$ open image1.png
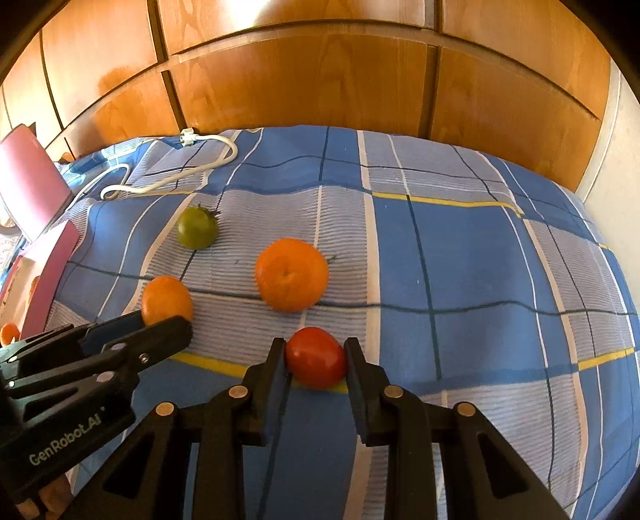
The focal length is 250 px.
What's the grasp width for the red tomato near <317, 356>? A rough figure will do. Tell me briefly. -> Roughly 3cm.
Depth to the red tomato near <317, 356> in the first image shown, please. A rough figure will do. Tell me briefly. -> That's 10cm.
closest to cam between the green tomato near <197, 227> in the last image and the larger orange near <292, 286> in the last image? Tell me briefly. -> The larger orange, by the look of it.
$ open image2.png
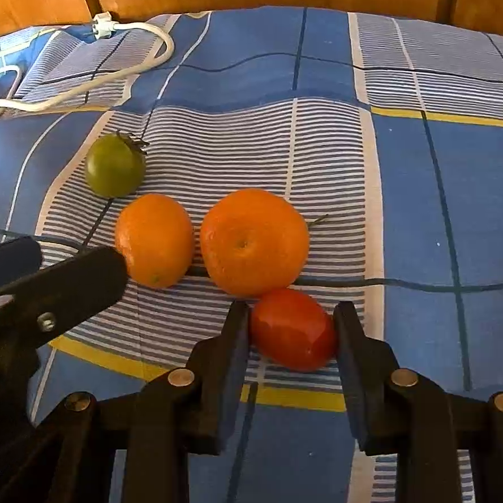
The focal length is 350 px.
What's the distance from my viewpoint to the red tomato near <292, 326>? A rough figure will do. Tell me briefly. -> Maybe 11cm.
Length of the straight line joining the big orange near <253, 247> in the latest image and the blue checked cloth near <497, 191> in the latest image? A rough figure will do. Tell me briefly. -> Estimated: 12cm.
